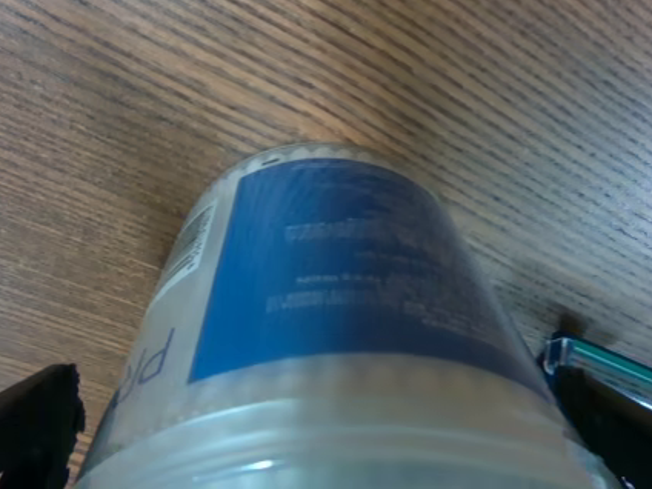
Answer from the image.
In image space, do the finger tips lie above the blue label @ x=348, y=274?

no

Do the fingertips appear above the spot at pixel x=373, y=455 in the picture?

yes

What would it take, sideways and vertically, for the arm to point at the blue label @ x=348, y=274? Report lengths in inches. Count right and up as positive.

[0.2, 1.2]

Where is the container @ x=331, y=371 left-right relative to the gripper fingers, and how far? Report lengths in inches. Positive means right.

0.1

